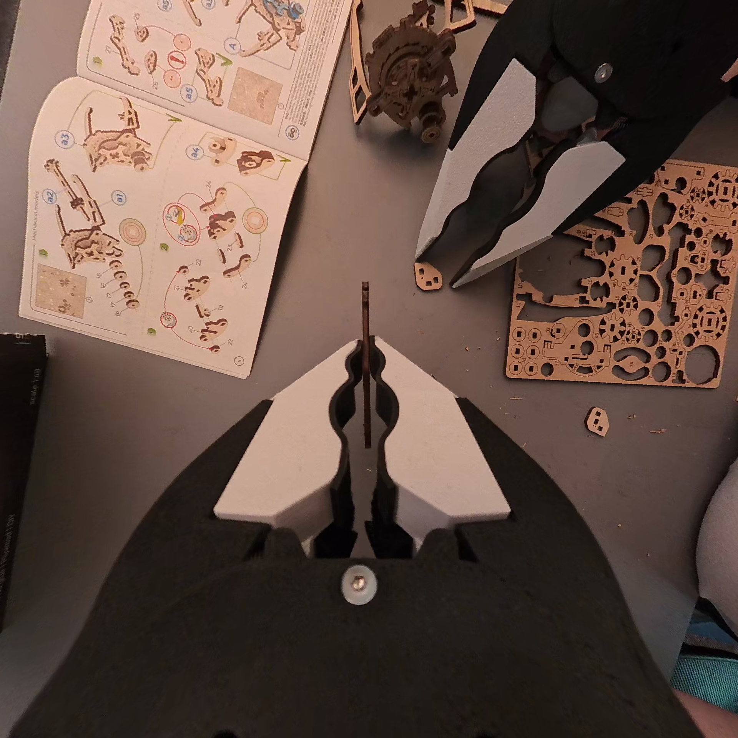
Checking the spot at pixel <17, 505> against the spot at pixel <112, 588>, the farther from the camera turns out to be the spot at pixel <17, 505>.
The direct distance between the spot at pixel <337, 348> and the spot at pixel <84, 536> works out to 0.209 m.
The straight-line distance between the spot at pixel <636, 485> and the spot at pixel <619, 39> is 0.281 m.
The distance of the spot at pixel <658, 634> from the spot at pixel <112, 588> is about 0.400 m.
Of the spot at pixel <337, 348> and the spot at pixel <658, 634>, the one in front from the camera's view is the spot at pixel <337, 348>.
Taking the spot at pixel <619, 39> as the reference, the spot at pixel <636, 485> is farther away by 0.125 m.
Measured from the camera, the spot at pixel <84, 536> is 0.206 m away.
